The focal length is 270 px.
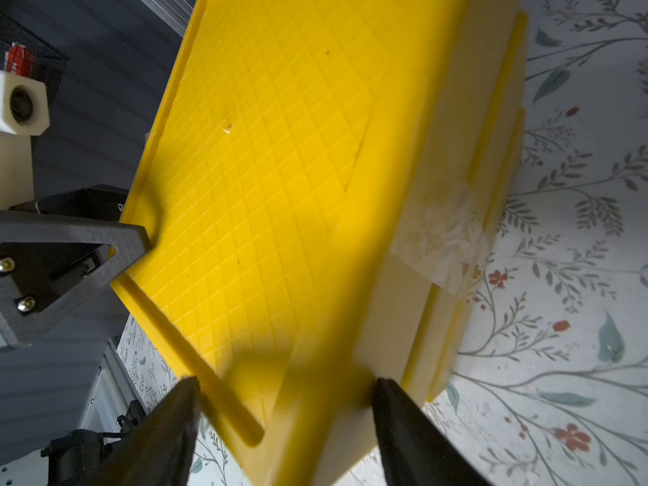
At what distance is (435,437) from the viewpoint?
0.071 m

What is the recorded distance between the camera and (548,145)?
25.9cm

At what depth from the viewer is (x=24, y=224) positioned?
116 mm

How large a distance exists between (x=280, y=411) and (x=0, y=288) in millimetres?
148

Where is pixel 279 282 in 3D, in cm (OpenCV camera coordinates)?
(-1.6, 1.2, 9.2)

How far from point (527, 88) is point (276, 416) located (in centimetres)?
33.5

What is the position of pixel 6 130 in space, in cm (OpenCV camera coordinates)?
(-17.7, -5.8, 12.9)

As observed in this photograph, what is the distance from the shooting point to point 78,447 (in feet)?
1.180

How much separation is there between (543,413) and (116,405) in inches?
28.24

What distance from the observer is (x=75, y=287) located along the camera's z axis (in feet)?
0.439

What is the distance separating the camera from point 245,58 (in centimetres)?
13.3

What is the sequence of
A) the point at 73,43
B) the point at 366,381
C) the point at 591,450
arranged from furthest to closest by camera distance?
the point at 73,43
the point at 591,450
the point at 366,381

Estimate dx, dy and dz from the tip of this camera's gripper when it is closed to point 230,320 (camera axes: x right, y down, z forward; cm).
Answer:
(-2.4, -2.1, 0.6)

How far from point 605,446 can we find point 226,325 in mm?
261

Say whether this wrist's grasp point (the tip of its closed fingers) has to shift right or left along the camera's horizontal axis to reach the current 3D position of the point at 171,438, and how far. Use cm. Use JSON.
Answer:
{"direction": "left", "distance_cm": 2.9}

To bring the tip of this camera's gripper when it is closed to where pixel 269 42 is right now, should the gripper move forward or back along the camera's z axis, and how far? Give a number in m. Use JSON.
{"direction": "forward", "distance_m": 0.027}

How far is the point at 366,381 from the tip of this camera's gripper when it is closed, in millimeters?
28

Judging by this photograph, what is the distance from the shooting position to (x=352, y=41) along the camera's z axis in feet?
0.299

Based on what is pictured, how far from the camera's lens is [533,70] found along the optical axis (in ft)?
0.910

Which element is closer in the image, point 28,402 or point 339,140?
point 339,140

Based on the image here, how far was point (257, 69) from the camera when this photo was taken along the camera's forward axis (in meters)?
0.124

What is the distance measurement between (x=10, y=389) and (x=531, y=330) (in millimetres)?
875

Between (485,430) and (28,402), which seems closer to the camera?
(485,430)

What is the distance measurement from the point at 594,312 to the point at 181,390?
27.6cm

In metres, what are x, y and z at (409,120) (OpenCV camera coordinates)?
(0.021, -0.029, 0.073)

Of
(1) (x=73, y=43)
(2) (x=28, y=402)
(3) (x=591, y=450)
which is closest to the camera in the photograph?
(3) (x=591, y=450)

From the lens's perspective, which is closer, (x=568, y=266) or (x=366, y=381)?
(x=366, y=381)
